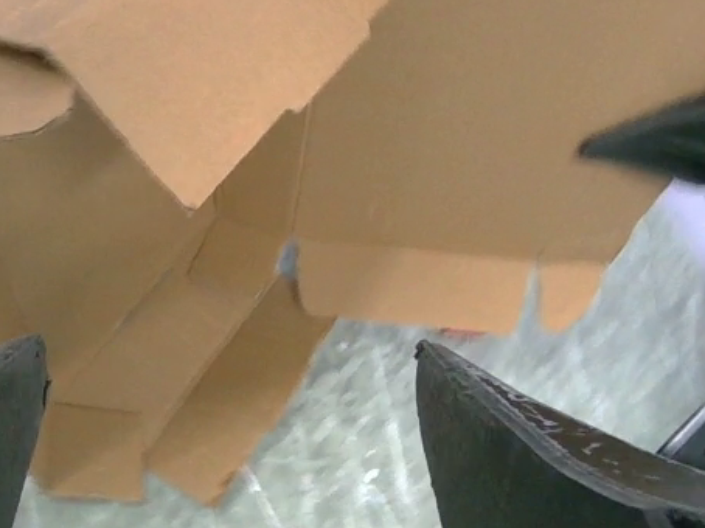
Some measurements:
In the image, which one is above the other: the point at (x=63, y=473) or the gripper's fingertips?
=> the gripper's fingertips
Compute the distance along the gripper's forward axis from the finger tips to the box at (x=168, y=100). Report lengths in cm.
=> 8.1 cm
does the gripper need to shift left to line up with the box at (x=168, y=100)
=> yes
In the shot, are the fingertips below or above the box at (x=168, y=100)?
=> below
